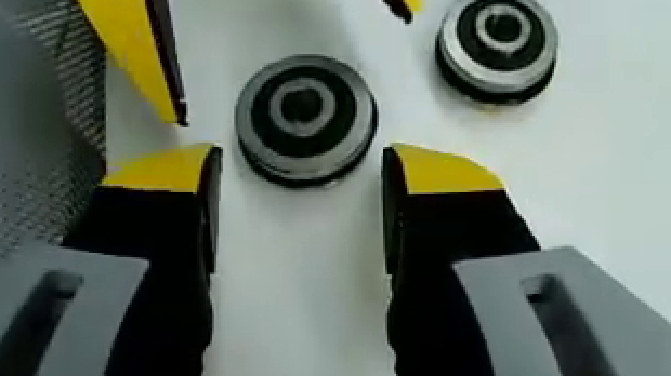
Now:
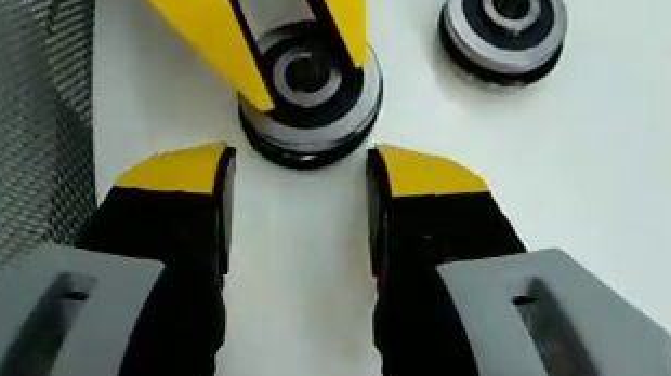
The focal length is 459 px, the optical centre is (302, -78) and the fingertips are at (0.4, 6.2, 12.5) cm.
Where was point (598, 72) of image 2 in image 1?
[596, 85]
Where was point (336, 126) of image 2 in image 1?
[331, 154]
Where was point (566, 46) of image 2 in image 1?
[557, 66]
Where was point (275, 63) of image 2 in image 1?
[272, 95]
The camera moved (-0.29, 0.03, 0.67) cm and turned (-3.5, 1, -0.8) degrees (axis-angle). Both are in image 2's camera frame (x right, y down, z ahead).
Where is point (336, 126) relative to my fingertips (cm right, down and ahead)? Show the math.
Match in image 1: (331, 154)
Lens distortion: too large to triangulate
Estimated depth ≈ 11.6 cm
Right of the camera ≈ 0.9 cm
Down from the camera ≈ 5.6 cm
From the fingertips = (right, down, depth) - fingertips = (0.9, 5.6, 11.6) - (0.4, 6.2, 12.5) = (0.5, -0.6, -0.9) cm
If I closed now, would that point be between the fingertips? yes
